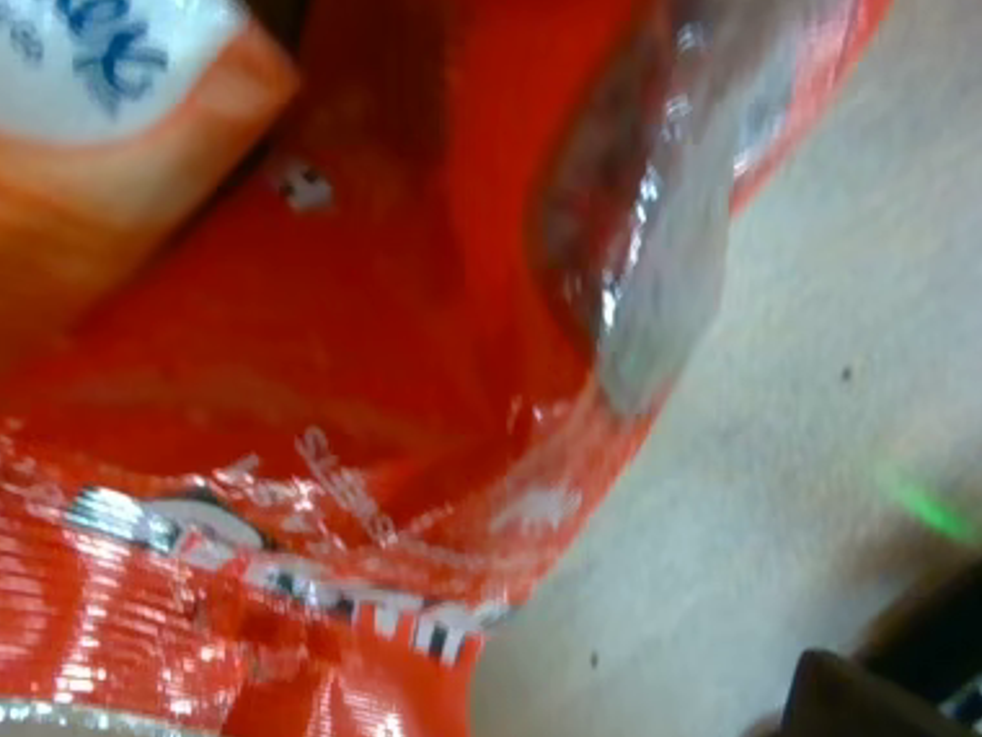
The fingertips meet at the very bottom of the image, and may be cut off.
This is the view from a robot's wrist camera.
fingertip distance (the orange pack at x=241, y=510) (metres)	0.028
